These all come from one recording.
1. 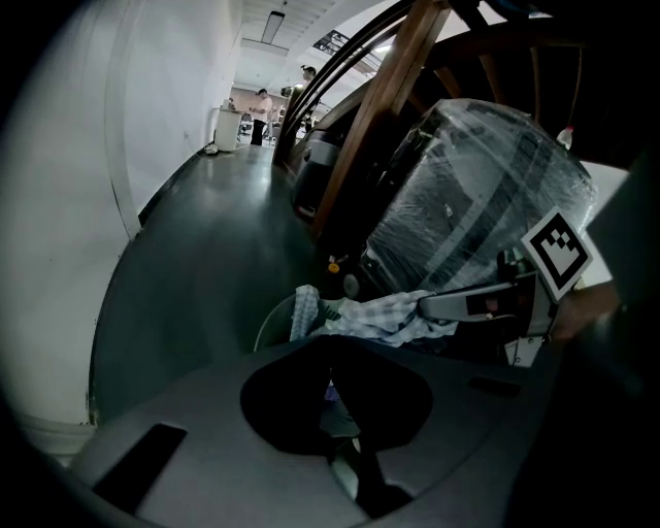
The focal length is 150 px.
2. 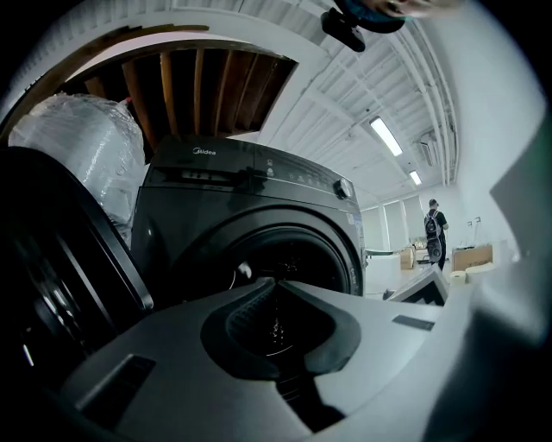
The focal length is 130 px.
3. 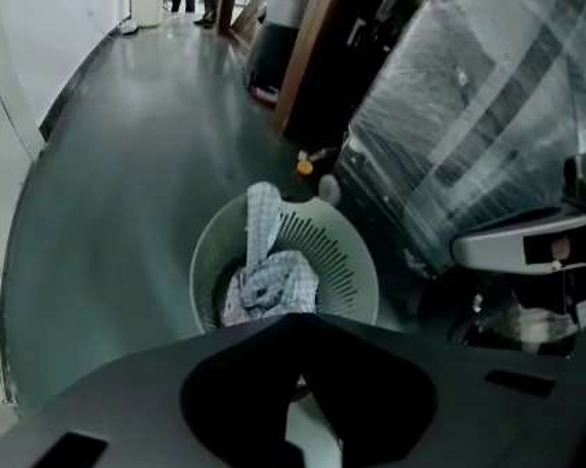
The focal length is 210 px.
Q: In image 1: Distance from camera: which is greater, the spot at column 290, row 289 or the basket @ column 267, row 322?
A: spot at column 290, row 289
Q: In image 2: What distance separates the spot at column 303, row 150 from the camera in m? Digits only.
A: 2.56
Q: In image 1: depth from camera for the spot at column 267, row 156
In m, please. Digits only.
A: 2.59
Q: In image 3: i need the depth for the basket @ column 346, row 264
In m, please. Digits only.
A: 0.47
